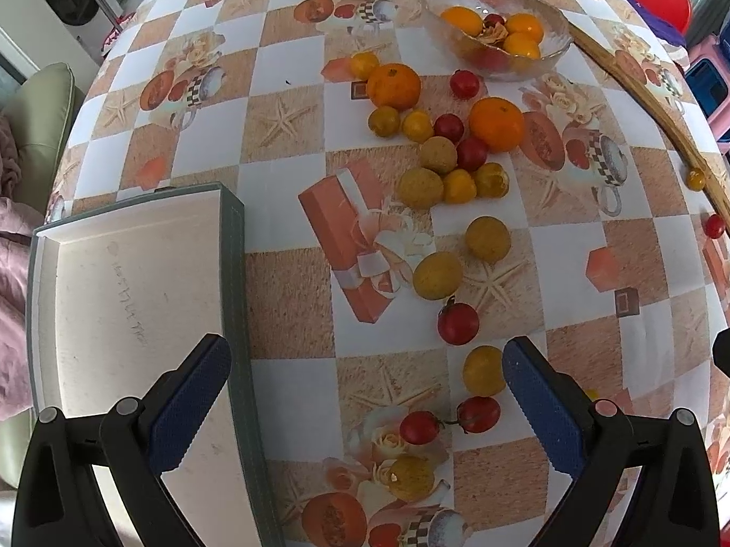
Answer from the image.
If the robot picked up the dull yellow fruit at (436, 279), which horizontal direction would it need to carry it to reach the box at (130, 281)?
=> left
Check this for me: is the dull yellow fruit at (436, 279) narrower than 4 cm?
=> yes
